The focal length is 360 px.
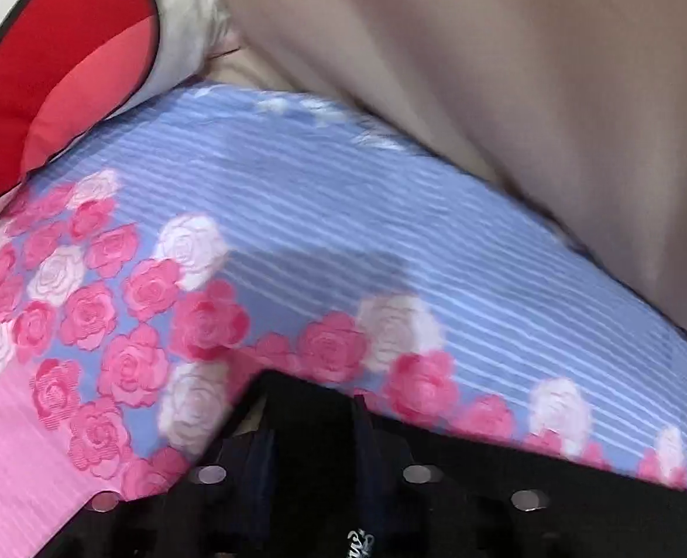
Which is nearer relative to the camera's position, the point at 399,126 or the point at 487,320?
the point at 487,320

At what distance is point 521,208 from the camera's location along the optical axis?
18.9 cm

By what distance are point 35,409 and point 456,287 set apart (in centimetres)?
20.6

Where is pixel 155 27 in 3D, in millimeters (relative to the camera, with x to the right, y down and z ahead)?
(-102, -149, 148)

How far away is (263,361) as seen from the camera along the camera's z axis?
138 millimetres

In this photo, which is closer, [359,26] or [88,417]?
[88,417]

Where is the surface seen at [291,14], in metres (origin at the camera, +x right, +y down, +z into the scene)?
(-0.024, -0.145, 0.154)

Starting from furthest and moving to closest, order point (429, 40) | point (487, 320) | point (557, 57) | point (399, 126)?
point (399, 126)
point (487, 320)
point (429, 40)
point (557, 57)

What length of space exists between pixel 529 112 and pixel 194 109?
20.7 cm

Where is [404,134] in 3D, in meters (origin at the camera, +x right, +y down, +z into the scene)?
(0.038, -0.088, 0.205)

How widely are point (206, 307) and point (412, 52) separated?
0.485ft

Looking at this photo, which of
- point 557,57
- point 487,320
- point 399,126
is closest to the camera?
point 557,57

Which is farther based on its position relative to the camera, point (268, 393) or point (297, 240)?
point (297, 240)

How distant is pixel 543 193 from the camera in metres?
0.163

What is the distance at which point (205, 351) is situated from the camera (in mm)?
136

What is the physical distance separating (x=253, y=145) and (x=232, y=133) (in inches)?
0.81

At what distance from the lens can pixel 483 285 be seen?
0.531ft

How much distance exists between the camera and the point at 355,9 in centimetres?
13.1

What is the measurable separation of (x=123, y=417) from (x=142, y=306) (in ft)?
0.167

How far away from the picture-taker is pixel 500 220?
0.601ft

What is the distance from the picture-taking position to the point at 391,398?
5.37 inches

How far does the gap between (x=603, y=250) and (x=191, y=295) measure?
0.218 meters

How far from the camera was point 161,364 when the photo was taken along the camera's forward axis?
13.1 cm
